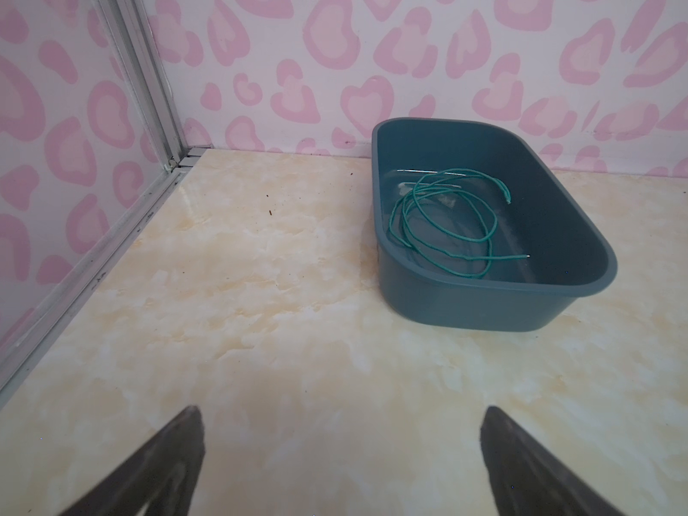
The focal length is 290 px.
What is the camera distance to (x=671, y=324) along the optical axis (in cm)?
24.3

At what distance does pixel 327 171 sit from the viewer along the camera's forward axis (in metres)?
0.385

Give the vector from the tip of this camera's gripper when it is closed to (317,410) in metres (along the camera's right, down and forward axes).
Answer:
(-0.015, 0.041, 0.092)

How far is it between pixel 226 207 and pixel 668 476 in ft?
1.292

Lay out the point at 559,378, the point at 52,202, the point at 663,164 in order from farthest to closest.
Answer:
the point at 663,164 > the point at 52,202 > the point at 559,378

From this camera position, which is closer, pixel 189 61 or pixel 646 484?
pixel 646 484

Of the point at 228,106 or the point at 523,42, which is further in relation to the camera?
the point at 228,106

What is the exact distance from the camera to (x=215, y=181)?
14.16 inches

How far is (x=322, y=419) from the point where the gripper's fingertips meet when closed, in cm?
10.0

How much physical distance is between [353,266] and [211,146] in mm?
331

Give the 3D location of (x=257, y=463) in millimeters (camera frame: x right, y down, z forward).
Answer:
(-50, 110, 165)

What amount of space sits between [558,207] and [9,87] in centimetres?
47.6

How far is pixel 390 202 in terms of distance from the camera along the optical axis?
1.096 feet

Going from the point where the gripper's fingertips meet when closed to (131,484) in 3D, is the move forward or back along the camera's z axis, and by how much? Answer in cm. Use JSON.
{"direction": "back", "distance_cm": 3.0}

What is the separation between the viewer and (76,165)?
307mm

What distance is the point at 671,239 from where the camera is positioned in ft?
1.043

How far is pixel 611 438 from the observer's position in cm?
18.3

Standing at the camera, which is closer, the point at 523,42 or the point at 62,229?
the point at 62,229

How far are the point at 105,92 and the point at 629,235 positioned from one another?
2.001ft

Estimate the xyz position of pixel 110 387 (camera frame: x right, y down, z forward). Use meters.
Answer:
(-0.155, 0.080, 0.189)

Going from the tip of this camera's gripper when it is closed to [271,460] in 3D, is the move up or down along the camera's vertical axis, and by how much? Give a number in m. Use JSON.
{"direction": "down", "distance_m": 0.059}

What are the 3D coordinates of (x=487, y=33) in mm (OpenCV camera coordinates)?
(172, -251, 349)

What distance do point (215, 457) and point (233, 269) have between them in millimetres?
140

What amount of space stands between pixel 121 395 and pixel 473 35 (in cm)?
47.9

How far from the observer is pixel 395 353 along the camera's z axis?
8.46 inches

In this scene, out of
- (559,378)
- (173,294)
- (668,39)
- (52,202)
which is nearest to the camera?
(559,378)

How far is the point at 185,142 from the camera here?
44.3 cm
